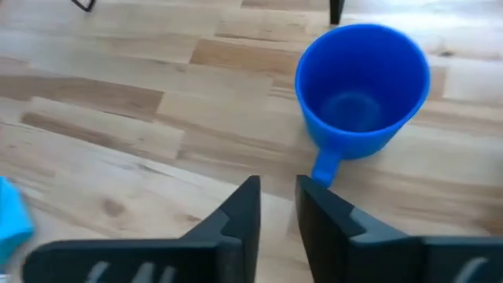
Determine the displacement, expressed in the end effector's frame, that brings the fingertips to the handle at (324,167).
Right by 0.037 m, down by 0.024 m and forward by 0.068 m

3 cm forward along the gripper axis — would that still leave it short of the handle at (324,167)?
Yes

